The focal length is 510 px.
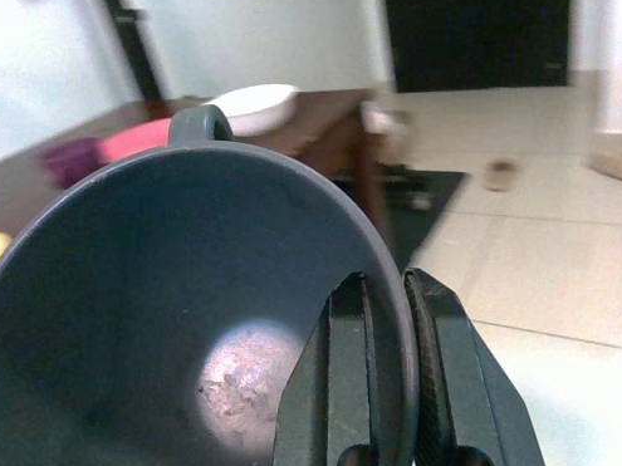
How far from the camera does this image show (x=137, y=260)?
123 millimetres

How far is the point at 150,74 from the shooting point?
1.325 metres

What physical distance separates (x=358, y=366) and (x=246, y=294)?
0.228 ft

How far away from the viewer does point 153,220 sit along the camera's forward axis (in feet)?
0.381

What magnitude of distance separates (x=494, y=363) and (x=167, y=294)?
84mm

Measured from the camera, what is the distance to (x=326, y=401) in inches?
2.77

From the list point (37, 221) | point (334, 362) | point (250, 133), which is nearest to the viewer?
point (334, 362)

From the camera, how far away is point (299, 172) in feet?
0.321

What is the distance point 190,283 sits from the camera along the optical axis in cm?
13.3

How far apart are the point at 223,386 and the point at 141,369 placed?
2.2cm

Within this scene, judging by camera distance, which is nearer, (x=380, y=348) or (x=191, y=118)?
(x=380, y=348)

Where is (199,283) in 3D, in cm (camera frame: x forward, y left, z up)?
(13.4, 2.9, -1.3)

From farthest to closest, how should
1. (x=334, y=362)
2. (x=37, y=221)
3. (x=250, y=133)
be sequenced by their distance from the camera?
(x=250, y=133) → (x=37, y=221) → (x=334, y=362)

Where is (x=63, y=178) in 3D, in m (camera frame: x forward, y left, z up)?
(0.686, 0.329, 0.073)

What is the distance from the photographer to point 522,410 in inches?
2.87

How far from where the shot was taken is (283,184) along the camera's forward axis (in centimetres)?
10.5

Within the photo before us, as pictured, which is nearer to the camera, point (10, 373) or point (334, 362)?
point (334, 362)

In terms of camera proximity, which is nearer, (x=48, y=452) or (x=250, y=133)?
(x=48, y=452)

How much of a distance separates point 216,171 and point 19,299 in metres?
0.050

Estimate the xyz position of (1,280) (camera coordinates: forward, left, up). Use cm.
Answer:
(10.4, 6.2, -0.9)

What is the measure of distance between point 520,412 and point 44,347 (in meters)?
0.104

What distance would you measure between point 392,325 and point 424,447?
0.065 feet

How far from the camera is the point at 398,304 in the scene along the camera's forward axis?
0.085 m
